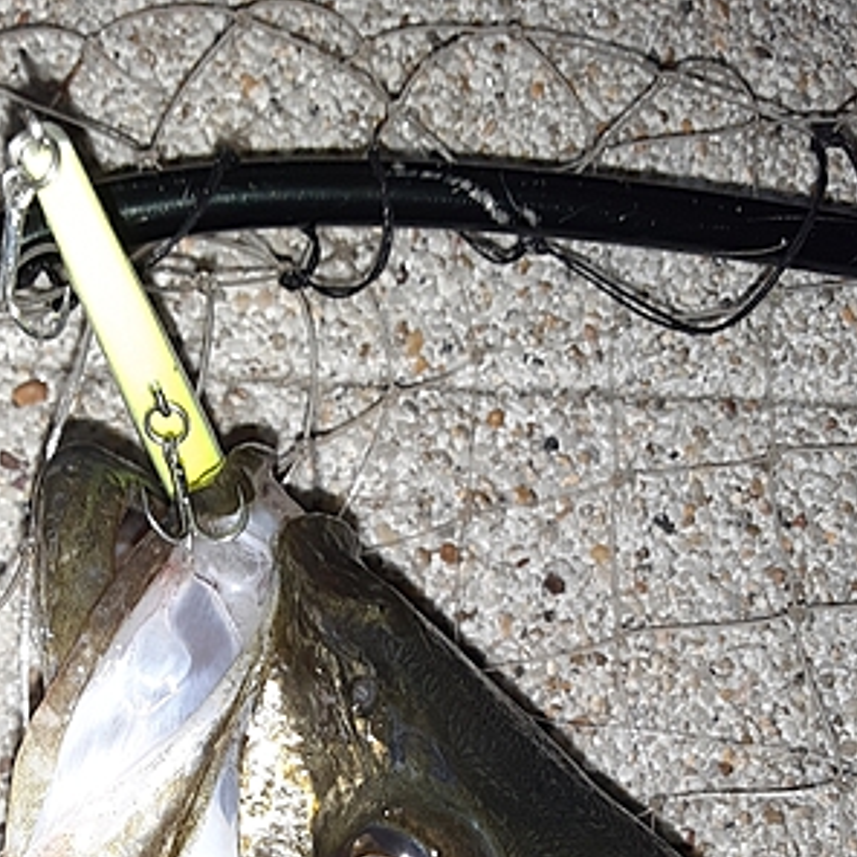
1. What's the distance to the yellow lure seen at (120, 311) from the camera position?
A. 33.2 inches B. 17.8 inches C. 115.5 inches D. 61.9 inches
B
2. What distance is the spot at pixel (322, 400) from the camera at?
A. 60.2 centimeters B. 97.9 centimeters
A
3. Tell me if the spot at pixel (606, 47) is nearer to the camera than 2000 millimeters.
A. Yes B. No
A
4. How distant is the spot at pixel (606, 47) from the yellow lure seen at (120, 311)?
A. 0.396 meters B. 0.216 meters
B
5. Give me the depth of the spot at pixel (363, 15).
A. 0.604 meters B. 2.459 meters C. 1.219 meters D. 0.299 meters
A
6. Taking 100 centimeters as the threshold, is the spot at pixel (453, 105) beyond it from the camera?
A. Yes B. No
B
